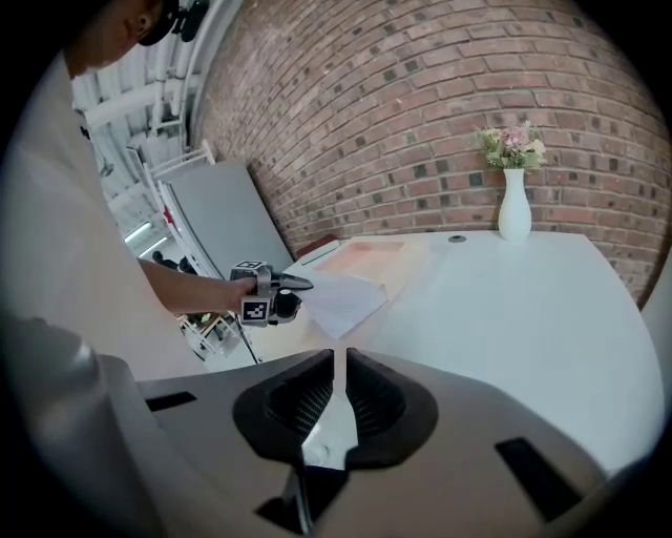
Camera-to-spot at pixel (455, 287) range in centimetres? Just the number. 31.4
The spot at pixel (403, 313) is how far from the camera in centimetres? Just the number. 31.8
In this picture, how far from the camera is the spot at pixel (233, 366) in centimetres? Just the number. 141.7
From where this photo was taken, how far away is the spot at pixel (231, 302) in centimetres? Just the number. 26.7
What's the camera depth reading for the spot at pixel (398, 288) in centimetres? Just the number. 37.0
